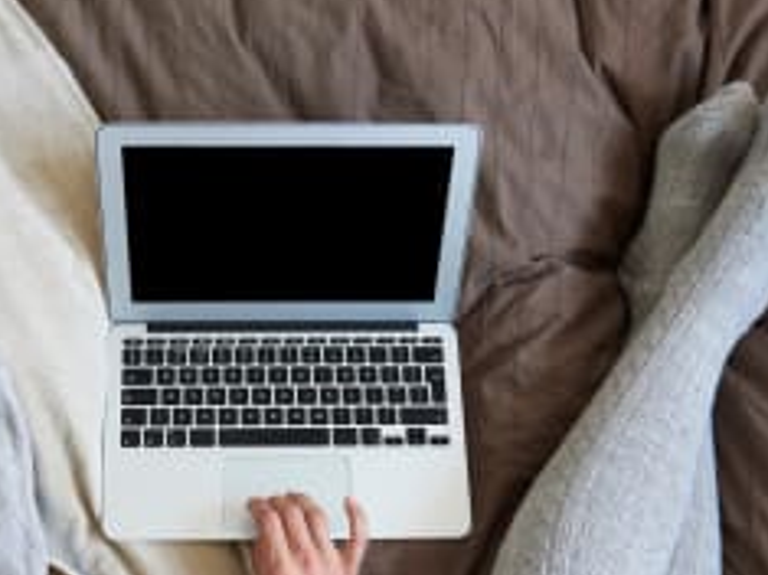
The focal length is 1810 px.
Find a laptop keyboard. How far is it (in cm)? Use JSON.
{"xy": [282, 390], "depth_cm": 152.6}
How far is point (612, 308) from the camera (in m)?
1.579
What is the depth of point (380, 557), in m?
1.497
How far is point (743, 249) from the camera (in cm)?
151.7
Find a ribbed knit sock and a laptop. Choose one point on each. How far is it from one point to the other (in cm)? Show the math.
Ribbed knit sock: at (622, 508), depth: about 145.2 cm
Laptop: at (282, 325), depth: about 154.8 cm
Offset in the image plane: about 30.9 cm
Depth offset = 154.8 - 145.2 = 9.6 cm
Straight-line distance = sqrt(offset in the image plane^2 + depth offset^2) = sqrt(30.9^2 + 9.6^2) = 32.4 cm
